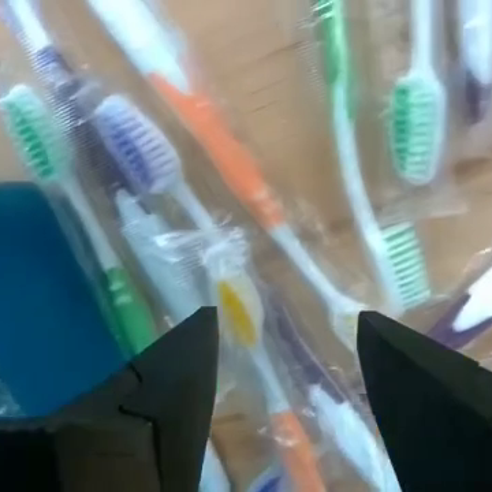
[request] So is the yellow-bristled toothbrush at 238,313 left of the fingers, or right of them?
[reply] Left
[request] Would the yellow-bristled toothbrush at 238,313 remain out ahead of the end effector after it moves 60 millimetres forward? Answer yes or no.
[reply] No
